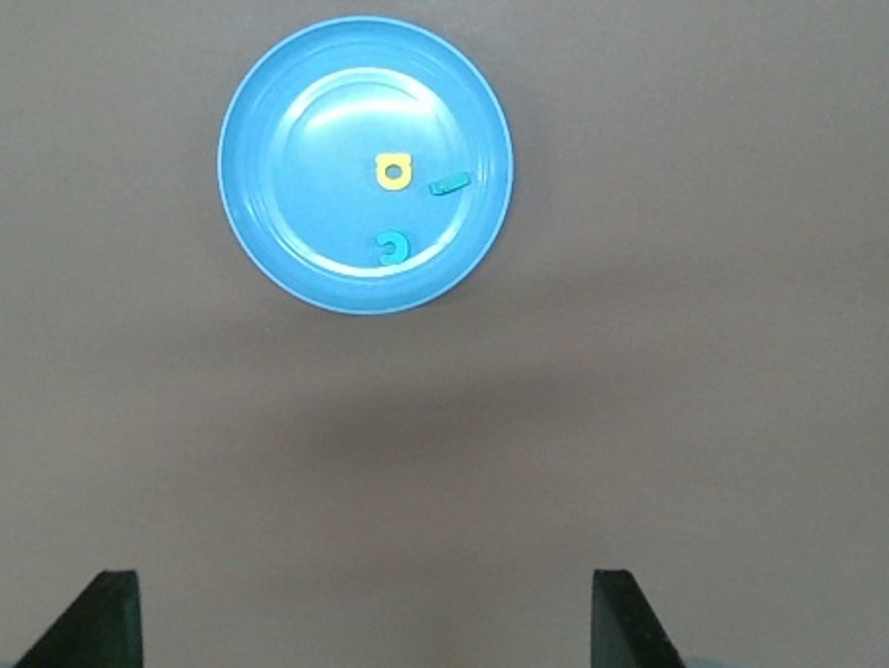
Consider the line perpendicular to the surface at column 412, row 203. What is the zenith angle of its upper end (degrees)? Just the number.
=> 0
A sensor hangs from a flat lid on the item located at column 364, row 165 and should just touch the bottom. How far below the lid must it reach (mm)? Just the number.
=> 15
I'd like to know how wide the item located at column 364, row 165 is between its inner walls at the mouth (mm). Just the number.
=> 187
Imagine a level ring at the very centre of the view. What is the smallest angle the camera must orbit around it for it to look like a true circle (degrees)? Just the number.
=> 14
